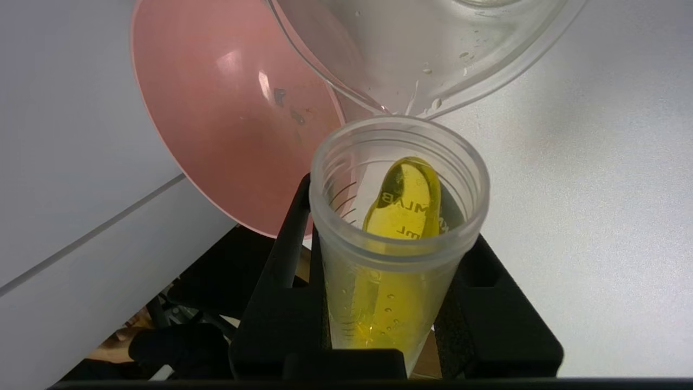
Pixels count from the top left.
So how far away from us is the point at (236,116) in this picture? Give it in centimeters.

25

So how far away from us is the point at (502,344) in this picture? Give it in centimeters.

7

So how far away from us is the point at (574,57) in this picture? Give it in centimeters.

16

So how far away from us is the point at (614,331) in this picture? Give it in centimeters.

23

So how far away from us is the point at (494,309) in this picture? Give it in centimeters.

7

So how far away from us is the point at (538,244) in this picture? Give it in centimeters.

22

